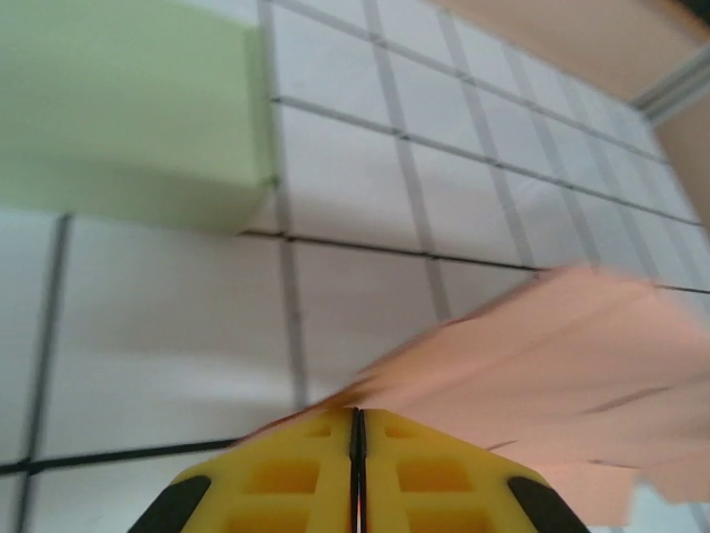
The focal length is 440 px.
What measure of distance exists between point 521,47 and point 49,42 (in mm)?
509

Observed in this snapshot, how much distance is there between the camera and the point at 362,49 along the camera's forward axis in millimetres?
347

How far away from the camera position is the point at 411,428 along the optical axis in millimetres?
80

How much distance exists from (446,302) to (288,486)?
0.701ft

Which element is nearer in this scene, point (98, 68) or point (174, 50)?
point (98, 68)

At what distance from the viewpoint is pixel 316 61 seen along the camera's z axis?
1.020ft

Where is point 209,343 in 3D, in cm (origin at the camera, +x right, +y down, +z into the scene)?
(-6.2, 3.2, 19.0)

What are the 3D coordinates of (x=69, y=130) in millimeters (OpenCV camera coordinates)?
(-102, -50, 157)

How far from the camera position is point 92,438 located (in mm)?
155

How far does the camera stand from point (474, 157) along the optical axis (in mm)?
363

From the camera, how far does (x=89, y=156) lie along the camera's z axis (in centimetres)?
15.7

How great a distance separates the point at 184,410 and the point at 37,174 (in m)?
0.104

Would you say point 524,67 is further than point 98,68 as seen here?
Yes

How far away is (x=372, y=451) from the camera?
0.071 meters

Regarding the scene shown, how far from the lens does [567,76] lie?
560mm

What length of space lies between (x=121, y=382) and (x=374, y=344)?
12.0 cm

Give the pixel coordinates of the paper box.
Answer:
(555, 355)
